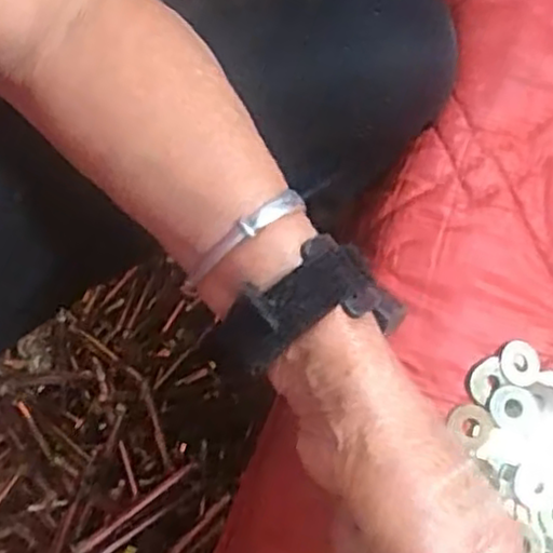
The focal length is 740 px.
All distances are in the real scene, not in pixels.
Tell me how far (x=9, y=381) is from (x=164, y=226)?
0.411 metres

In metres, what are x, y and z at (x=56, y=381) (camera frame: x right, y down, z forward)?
(-0.186, 0.086, 0.654)

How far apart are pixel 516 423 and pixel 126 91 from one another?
24.1 centimetres

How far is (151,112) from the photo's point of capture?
0.294 meters

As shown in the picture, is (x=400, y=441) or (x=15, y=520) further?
(x=15, y=520)

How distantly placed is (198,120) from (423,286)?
0.495 feet

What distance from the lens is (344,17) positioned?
1.133 feet

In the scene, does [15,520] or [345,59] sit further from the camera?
[15,520]

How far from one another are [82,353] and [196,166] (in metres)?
0.407

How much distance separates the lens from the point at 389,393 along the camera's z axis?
0.282 metres

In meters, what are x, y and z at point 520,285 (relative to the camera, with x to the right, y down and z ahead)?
(0.123, 0.003, 0.383)

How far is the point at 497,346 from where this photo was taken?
37.6 centimetres

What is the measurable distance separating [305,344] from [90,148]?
12.1 centimetres

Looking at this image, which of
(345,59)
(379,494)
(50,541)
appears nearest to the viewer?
(379,494)

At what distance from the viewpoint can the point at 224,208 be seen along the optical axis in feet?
0.966

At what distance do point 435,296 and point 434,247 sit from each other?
0.081 feet

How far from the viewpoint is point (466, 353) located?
37.4cm

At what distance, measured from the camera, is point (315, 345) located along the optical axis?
28.5cm

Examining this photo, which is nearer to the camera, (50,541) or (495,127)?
(495,127)

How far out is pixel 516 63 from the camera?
15.35 inches

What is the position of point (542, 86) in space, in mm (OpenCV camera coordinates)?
(143, -102, 389)

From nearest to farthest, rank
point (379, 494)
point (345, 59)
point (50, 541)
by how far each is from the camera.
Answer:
point (379, 494) < point (345, 59) < point (50, 541)

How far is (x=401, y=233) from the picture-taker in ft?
1.262
